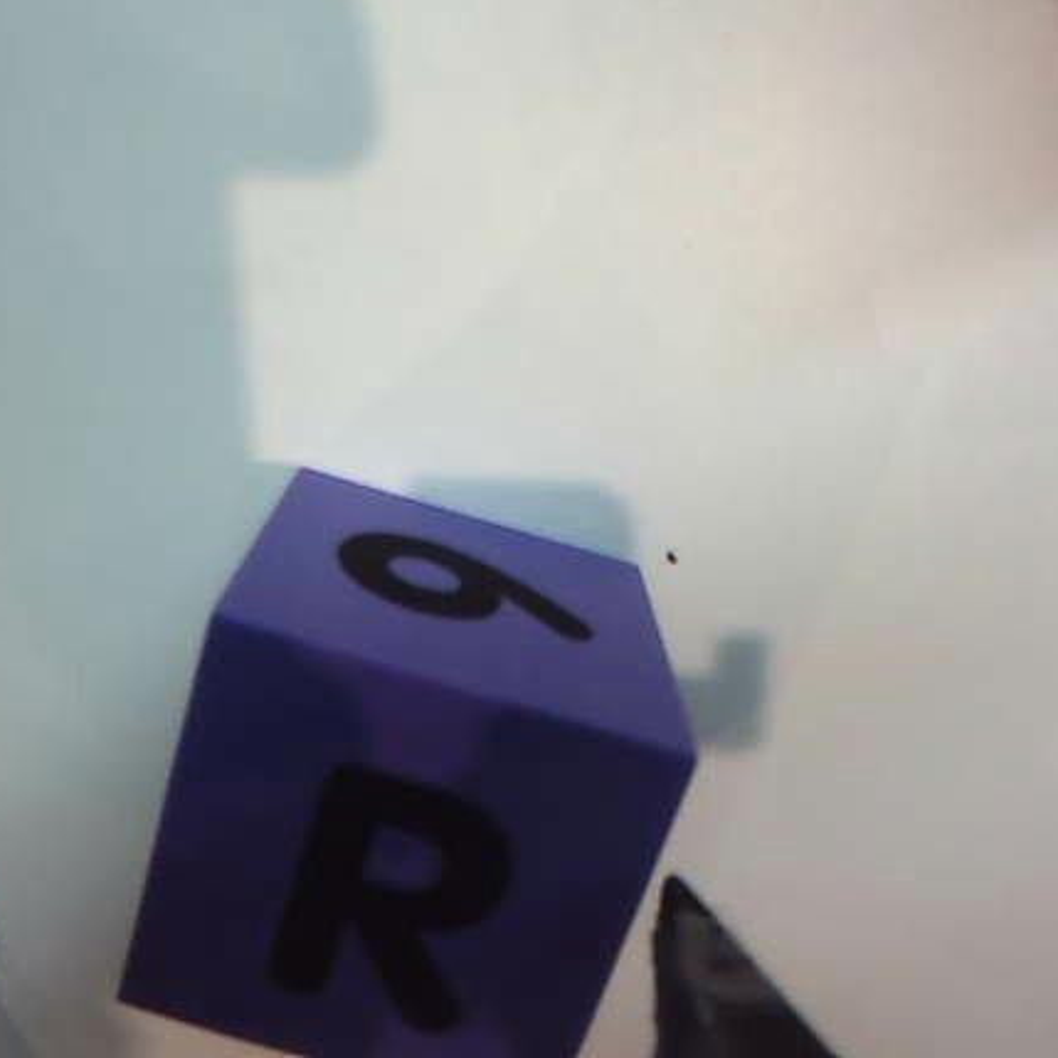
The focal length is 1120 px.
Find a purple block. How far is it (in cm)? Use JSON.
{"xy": [432, 768], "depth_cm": 11.3}
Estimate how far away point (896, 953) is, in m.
0.17
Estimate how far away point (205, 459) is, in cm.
15.9
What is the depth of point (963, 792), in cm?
16.6
